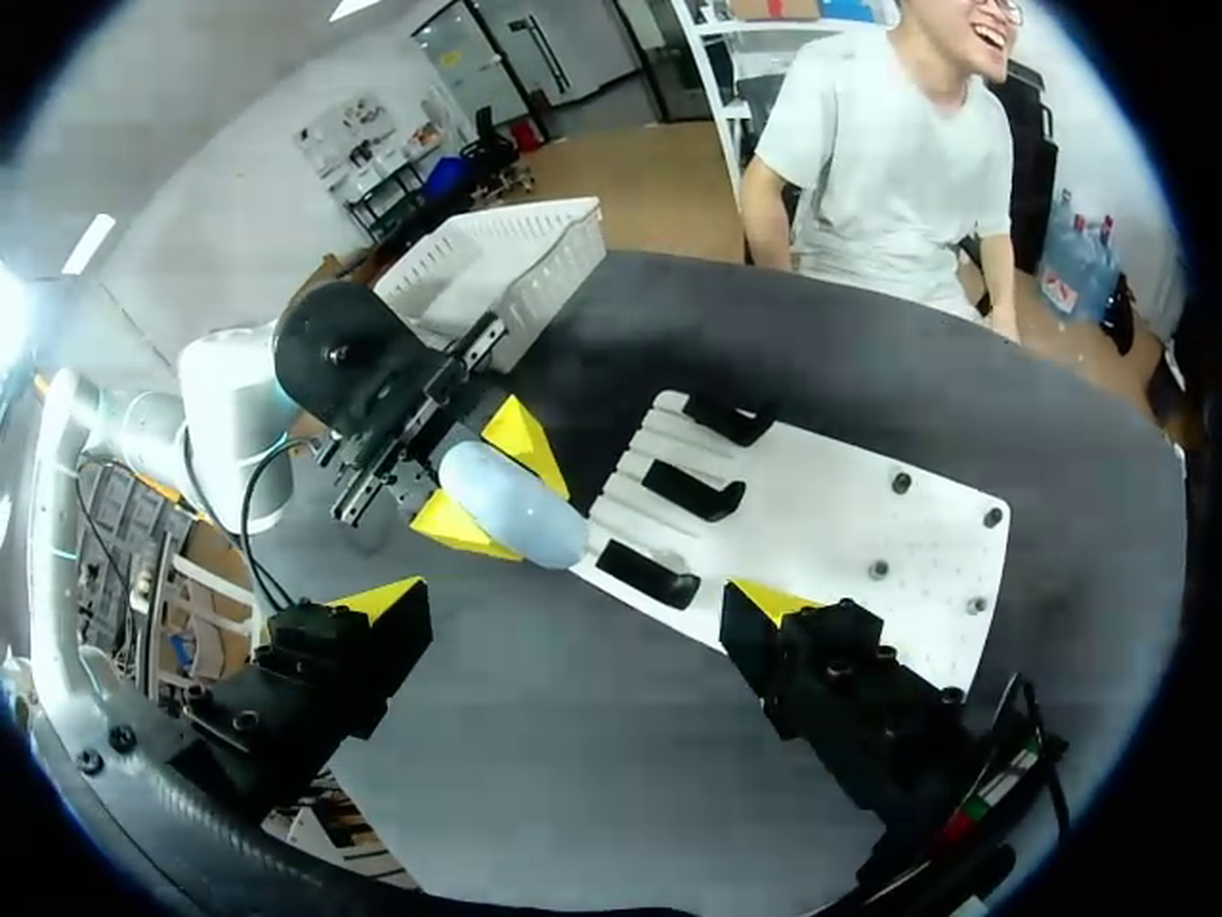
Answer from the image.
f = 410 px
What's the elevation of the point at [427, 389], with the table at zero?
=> 157 mm
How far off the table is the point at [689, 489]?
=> 29 mm
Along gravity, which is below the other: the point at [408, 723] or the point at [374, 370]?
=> the point at [408, 723]
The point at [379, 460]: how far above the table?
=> 152 mm
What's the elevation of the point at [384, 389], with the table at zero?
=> 165 mm
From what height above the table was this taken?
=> 260 mm
